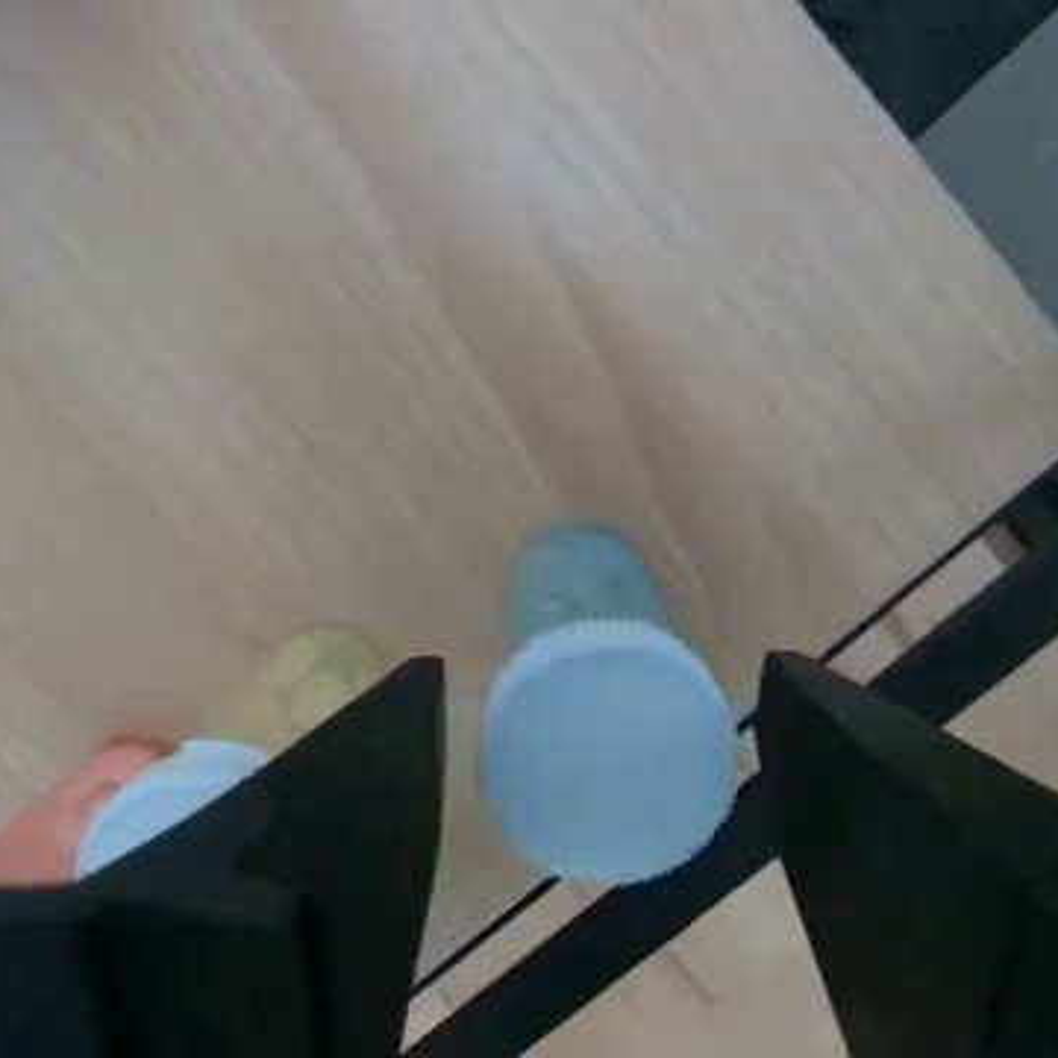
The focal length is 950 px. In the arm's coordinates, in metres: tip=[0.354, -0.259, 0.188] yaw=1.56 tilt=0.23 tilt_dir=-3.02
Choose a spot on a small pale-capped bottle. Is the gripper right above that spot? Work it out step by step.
Small pale-capped bottle: pixel (603, 733)
Spot straight below the gripper: (602, 696)
Offset right in the picture ≈ -0.001 m
Offset up in the picture ≈ 0.002 m
Picture right, in the arm's axes = (cos(yaw), sin(yaw)) = (cos(1.56), sin(1.56)) = (0.011, 1.000)
Picture up, in the arm's axes = (-sin(yaw), cos(yaw)) = (-1.000, 0.011)
Move = offset right × picture right + offset up × picture up = -0.001 × (0.011, 1.000) + 0.002 × (-1.000, 0.011) = (-0.002, -0.001) m
Target = tip + move = (0.354, -0.259) + (-0.002, -0.001) = (0.352, -0.260) m
Distance to move = √((-0.002)² + (-0.001)²) = 0.002 m
Lined up (within 0.02 m)? 0.002 < 0.02, so yes
